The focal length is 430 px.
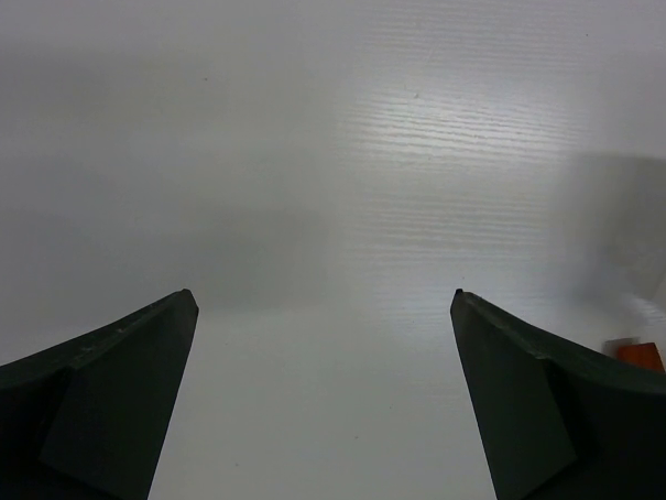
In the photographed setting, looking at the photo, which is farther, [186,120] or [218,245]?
[218,245]

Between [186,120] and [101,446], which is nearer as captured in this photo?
[101,446]

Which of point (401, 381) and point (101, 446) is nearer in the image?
point (101, 446)

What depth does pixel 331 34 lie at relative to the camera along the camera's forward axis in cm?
23.2

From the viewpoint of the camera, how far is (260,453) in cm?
30.5

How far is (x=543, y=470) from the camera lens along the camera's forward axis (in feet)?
0.27

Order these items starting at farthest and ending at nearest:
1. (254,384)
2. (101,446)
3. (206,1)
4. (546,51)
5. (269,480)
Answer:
(269,480) > (254,384) > (546,51) > (206,1) > (101,446)

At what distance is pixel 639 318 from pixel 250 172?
0.963ft

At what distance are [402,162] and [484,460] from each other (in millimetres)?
240

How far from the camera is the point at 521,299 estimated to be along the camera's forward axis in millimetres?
293

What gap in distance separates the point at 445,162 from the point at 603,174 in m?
0.11

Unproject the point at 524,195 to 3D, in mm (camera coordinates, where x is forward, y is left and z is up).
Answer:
(271, -122, 35)

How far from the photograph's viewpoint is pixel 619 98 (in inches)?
10.21

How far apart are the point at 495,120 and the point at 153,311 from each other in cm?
22.1

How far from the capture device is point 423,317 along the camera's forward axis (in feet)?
0.95

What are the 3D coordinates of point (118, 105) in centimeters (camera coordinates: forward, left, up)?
(23.1, 11.5, 7.8)

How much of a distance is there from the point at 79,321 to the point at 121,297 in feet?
0.10

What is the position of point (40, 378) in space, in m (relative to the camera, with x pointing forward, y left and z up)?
(0.075, 0.051, -0.022)

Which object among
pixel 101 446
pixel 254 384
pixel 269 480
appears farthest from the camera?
pixel 269 480

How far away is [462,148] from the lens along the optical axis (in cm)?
25.8

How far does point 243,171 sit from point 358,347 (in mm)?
136

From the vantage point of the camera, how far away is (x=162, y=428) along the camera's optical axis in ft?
0.40

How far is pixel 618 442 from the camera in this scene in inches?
2.36
